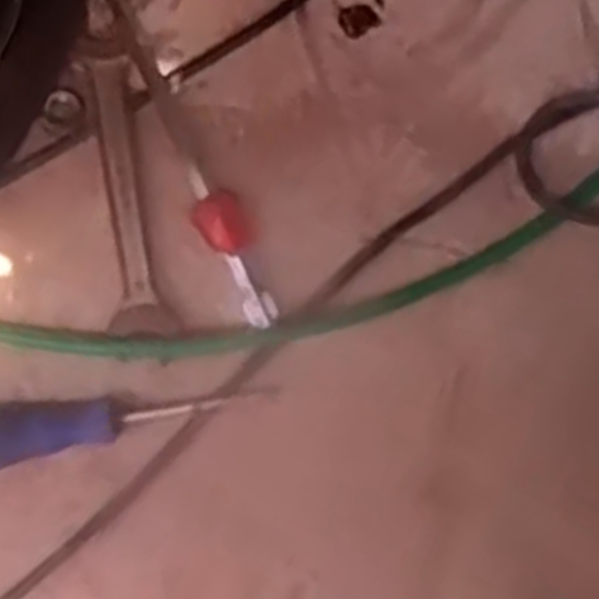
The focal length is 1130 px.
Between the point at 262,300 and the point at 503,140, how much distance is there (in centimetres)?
15.4

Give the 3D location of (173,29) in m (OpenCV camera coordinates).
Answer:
(-0.068, -0.146, 0.597)

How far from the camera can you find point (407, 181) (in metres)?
0.599

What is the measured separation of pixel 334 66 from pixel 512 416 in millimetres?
206

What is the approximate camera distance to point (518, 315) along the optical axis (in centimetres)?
59.1

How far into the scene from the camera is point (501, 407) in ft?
1.975

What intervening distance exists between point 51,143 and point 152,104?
0.059 metres

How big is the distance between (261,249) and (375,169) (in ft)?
0.251

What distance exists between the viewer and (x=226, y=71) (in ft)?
1.959

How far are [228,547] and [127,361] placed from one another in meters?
0.106

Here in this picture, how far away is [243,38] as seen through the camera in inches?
23.57

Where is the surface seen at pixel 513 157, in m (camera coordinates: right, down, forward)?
(0.111, -0.074, 0.593)

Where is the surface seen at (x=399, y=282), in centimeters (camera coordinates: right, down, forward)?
(5.1, -0.9, 59.0)

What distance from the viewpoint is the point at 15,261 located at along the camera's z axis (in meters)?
0.584

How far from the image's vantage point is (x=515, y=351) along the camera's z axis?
1.956ft

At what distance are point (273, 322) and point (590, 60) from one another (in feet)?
0.714

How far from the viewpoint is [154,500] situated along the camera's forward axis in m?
0.579

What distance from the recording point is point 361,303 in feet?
1.926
